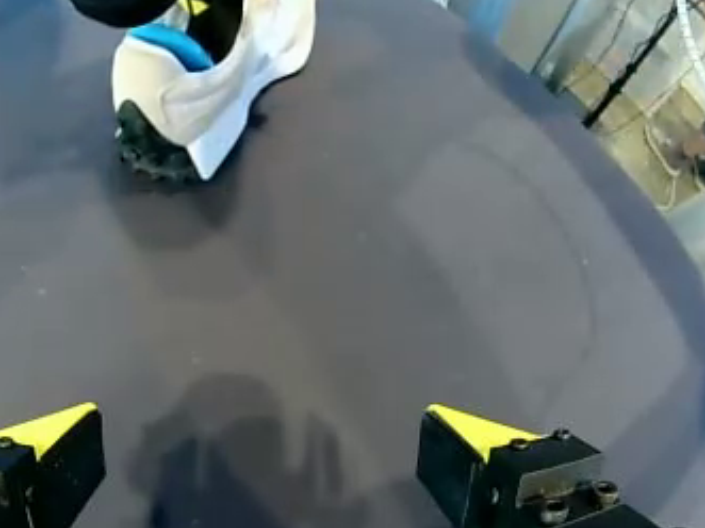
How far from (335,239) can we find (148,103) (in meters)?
0.17

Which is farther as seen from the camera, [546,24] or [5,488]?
[546,24]

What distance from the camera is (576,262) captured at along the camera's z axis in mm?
383

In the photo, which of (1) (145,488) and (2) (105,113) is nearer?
(1) (145,488)

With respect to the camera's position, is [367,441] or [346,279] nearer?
[367,441]

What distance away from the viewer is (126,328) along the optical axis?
27.9 cm

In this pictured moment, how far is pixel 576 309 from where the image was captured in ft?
1.20

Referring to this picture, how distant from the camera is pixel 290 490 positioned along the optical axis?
0.868 feet

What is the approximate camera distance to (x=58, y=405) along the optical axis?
0.811 feet

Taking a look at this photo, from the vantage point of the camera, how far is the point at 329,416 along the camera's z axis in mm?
289

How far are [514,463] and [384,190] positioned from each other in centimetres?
30.4

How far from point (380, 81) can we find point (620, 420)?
0.39 m

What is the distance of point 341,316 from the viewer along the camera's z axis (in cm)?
31.8

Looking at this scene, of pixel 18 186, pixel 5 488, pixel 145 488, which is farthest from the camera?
pixel 18 186

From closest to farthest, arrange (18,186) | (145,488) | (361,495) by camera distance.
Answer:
1. (145,488)
2. (361,495)
3. (18,186)

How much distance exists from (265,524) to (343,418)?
8.9 centimetres

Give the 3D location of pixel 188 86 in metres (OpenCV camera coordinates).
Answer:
(-0.104, -0.117, 0.265)

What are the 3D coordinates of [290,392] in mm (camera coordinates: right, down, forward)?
(-39, 86, 289)

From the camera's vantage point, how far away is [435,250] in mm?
355

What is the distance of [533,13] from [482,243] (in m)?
0.59

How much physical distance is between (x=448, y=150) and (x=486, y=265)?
11.2cm

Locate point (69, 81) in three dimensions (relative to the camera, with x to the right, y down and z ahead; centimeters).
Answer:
(-27.0, -18.0, 35.0)

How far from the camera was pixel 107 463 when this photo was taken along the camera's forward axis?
24.1 cm
